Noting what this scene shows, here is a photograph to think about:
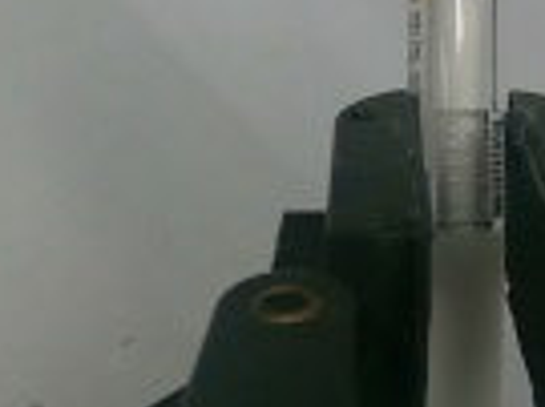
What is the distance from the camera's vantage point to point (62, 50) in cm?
17.5

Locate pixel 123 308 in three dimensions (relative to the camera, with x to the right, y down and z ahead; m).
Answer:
(-0.025, 0.018, 0.160)

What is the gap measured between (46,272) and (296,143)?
52mm

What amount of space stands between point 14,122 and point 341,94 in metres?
0.063

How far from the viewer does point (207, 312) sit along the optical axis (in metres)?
0.162

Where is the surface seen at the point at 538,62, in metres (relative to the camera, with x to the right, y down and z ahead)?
(0.061, -0.032, 0.192)

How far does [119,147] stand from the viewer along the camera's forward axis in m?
0.170

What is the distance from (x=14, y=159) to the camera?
0.166 meters

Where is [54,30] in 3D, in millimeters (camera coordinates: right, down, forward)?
(-42, -34, 176)

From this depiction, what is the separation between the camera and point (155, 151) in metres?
0.171

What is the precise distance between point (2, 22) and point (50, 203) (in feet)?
0.127

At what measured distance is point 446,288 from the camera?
93 millimetres

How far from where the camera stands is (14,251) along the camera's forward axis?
16.1 cm

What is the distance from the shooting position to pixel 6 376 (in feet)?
0.506

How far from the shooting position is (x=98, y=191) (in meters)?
0.167
